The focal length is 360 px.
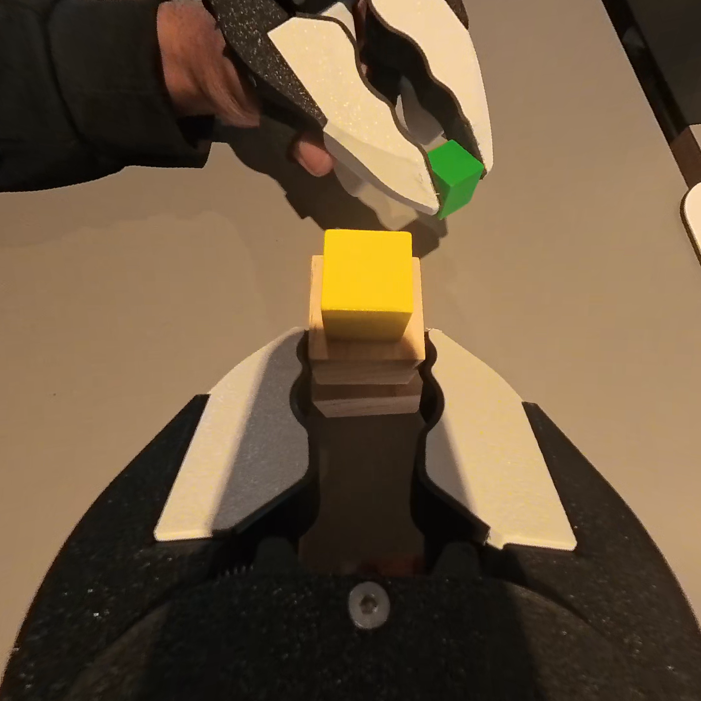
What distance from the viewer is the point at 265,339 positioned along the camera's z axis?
0.715 ft

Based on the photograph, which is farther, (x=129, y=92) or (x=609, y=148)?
(x=609, y=148)

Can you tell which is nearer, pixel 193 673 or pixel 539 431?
pixel 193 673

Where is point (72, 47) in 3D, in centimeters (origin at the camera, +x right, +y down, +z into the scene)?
(-15.6, -17.0, 21.1)

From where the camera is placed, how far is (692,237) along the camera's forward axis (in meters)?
0.218

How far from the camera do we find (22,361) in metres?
0.223

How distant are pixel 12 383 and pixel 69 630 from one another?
9.14 inches

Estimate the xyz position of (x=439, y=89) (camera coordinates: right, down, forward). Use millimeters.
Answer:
(37, -108, 147)

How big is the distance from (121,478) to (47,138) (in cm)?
26.9

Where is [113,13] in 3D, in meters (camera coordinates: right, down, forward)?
(-0.130, -0.186, 0.206)

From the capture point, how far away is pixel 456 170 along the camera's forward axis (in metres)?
0.148

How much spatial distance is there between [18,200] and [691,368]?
44.5cm

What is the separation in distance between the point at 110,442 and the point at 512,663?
0.730 ft

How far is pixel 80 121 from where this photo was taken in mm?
230

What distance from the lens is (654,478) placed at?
0.588ft

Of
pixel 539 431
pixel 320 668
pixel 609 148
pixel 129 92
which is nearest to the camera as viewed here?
pixel 320 668

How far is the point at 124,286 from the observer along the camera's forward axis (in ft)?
0.770

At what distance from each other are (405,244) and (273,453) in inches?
2.60

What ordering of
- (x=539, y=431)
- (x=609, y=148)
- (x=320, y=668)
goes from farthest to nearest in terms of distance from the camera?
(x=609, y=148) → (x=539, y=431) → (x=320, y=668)

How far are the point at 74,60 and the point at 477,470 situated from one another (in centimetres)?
29.9

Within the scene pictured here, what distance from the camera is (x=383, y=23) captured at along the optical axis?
14.5 centimetres

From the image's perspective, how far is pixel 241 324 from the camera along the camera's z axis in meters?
0.222
